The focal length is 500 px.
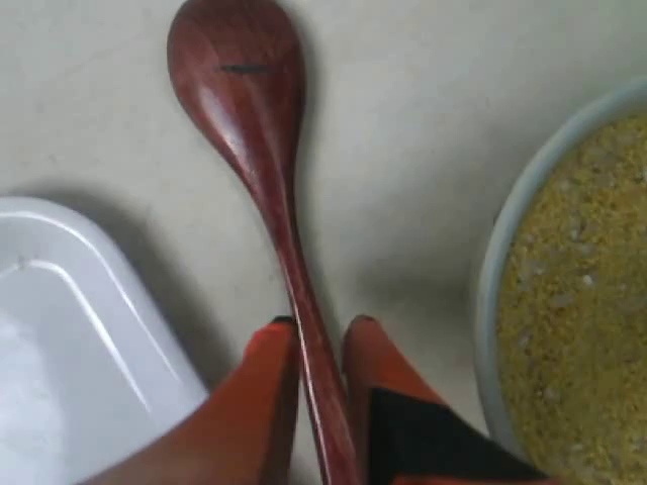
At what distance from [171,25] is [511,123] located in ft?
0.368

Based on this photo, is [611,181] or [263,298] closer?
[611,181]

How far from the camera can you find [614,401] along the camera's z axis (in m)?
0.123

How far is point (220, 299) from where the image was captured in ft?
0.496

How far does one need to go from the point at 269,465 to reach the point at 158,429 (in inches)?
3.69

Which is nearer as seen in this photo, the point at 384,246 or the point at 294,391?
the point at 294,391

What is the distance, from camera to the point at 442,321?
0.162 metres

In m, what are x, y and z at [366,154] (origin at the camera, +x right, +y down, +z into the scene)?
(0.014, -0.021, 0.159)

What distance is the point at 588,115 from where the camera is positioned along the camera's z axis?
0.369 ft

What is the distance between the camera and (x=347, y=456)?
0.467 feet

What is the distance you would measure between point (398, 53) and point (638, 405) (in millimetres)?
119

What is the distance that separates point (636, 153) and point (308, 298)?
3.68 inches

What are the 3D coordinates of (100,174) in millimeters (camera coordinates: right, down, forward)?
(-65, -13, 147)

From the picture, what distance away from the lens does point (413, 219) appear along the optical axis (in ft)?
0.527

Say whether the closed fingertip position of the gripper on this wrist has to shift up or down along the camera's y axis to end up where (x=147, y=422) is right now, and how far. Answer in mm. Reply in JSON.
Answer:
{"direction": "down", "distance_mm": 27}

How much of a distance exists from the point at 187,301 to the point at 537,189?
101 millimetres

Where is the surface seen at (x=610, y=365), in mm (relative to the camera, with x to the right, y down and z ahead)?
(70, 35, 123)

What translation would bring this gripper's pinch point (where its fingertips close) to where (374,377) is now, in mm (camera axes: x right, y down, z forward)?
(8, -4, -31)

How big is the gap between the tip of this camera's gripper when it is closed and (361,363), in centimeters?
2.5

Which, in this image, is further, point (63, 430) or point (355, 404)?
point (63, 430)

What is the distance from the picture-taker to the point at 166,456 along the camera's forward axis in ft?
0.210

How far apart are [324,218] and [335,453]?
0.068 m

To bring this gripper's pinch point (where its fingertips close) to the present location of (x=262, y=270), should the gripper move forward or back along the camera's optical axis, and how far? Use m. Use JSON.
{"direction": "forward", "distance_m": 0.034}

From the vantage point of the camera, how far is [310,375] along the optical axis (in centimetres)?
14.6

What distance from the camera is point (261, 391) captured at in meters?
0.083
